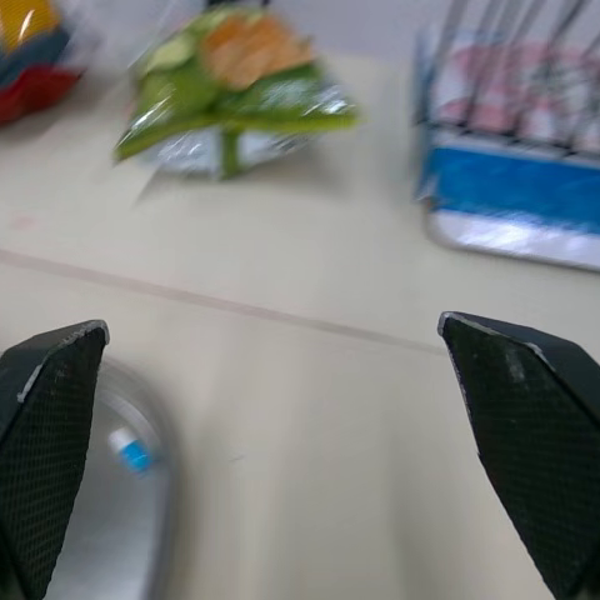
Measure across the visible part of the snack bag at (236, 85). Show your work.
True span ≈ 12.7 cm
Edges: (125, 132), (313, 54)
Span in the image = √((313 − 125)² + (132 − 54)²) = 204 px
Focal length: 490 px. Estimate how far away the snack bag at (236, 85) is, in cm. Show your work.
Distance = focal length × true span / span in the image = 490 × 12.7 / 204 = 30.5 cm
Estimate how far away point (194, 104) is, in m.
0.296
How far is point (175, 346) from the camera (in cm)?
24.2
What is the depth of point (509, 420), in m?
0.077
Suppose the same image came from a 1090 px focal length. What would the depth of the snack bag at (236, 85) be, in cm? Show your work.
Distance = focal length × true span / span in the image = 1090 × 12.7 / 204 = 67.9 cm
